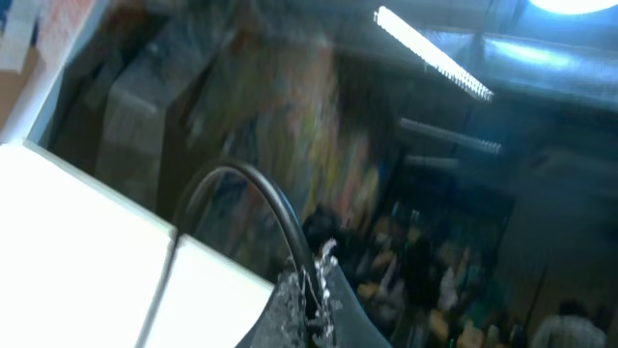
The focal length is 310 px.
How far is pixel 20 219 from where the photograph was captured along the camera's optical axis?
710 mm

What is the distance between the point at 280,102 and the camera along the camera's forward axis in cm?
253.3

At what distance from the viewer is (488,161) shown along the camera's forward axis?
2.535 metres

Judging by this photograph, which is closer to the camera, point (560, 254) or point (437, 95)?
point (560, 254)

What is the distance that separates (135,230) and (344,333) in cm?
64.0

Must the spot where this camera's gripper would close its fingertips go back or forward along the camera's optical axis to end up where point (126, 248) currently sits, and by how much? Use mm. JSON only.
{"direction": "forward", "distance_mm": 497}

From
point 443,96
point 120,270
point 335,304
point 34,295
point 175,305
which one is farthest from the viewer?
point 443,96

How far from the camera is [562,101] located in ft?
7.796

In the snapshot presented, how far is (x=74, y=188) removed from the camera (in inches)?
26.95

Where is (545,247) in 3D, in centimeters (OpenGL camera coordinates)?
(173.5, -54.8, -225.1)

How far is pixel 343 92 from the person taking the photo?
273.3 centimetres

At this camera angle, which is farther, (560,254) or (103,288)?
(560,254)

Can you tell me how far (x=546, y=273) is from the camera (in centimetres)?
218.9

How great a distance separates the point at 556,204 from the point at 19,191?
301.7cm

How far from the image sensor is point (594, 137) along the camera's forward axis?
7.661 feet

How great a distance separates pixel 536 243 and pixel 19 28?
296.3cm

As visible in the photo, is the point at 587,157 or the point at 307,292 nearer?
the point at 307,292

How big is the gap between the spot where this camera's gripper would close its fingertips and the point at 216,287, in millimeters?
469

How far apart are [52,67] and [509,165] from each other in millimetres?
2846

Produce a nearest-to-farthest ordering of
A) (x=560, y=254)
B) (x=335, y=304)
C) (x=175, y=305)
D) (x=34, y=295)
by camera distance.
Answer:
(x=335, y=304) → (x=175, y=305) → (x=34, y=295) → (x=560, y=254)

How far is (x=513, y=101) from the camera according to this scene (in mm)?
2510

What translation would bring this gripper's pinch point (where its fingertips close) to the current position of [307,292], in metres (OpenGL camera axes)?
(0.001, 0.005, 0.018)

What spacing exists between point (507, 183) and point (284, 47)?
6.889ft

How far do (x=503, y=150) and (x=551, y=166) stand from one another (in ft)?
1.143

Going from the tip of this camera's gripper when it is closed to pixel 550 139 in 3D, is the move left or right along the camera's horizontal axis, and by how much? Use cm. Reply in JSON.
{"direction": "right", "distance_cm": 191.0}

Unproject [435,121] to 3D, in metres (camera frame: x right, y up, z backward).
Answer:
(1.115, 0.442, -2.703)

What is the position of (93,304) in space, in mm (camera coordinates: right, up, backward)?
(-400, -249, -582)
